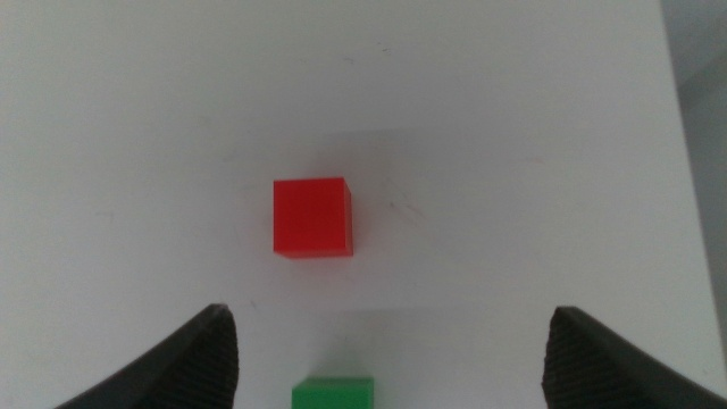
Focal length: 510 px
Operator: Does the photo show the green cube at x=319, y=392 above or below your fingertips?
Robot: Below
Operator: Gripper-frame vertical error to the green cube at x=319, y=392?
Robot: Down by 157 mm
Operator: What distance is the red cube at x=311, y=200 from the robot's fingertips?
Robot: 231 mm
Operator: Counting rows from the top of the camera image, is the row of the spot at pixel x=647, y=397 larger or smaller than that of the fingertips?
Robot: Larger
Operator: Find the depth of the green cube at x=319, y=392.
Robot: 331 mm
